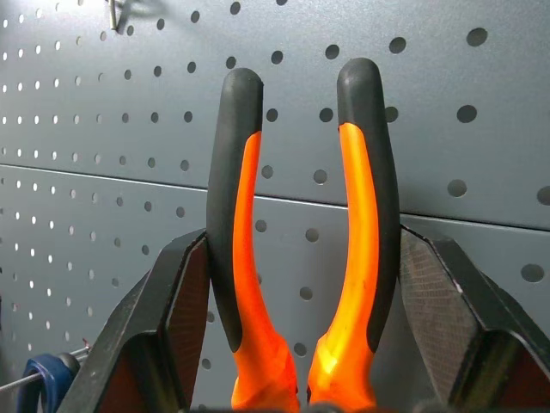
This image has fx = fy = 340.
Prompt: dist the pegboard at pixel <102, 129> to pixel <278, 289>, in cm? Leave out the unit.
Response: 14.9

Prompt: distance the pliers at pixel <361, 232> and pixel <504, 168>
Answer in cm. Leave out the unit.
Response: 6.4

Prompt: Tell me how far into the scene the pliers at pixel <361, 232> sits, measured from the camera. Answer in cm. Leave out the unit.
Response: 8.3

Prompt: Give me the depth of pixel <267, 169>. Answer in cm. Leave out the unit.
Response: 15.3

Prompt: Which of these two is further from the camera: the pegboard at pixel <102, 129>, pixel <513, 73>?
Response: pegboard at pixel <102, 129>

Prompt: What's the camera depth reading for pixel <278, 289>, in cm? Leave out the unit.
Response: 15.2

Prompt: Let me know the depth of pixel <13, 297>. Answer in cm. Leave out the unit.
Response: 27.8

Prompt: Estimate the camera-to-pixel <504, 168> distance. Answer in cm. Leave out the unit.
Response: 11.0

